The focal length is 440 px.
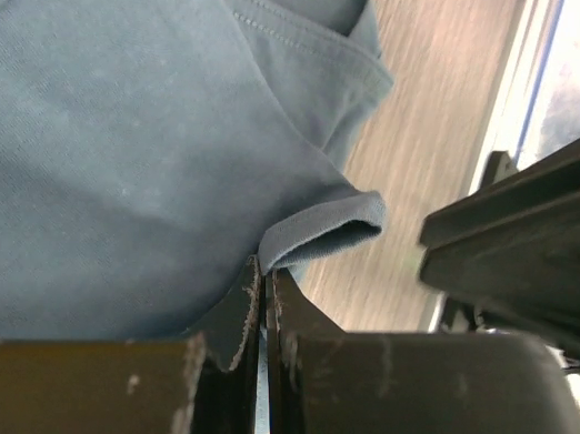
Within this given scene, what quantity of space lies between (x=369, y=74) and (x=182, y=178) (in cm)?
9.0

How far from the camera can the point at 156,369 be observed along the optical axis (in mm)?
31

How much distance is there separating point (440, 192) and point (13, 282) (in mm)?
251

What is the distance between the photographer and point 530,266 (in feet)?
0.42

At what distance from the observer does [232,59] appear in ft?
0.47

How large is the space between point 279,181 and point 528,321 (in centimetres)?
9.4

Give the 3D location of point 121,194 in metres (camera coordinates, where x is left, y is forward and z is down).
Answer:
(0.050, 0.127, -0.007)

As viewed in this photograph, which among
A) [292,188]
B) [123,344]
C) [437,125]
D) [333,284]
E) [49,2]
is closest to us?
[123,344]

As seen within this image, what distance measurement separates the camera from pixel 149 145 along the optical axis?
13.0 cm

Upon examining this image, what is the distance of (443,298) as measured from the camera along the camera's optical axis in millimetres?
314

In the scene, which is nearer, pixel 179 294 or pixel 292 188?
pixel 179 294

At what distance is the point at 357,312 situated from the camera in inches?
9.59

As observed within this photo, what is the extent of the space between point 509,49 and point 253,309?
332mm

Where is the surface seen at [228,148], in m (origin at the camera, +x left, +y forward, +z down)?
(0.021, 0.150, -0.024)

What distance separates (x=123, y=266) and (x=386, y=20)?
0.18m

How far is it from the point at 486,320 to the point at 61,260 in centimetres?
29.1

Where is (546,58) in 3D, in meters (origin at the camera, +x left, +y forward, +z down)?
(-0.226, 0.387, -0.141)

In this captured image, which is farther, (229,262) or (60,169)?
(229,262)

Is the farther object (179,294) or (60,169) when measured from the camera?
(179,294)

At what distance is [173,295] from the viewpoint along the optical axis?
0.475 ft

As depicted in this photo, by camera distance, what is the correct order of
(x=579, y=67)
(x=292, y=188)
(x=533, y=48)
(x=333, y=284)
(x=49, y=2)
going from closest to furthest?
(x=49, y=2), (x=292, y=188), (x=333, y=284), (x=533, y=48), (x=579, y=67)

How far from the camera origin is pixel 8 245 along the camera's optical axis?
0.357ft

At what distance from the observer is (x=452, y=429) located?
0.098 feet
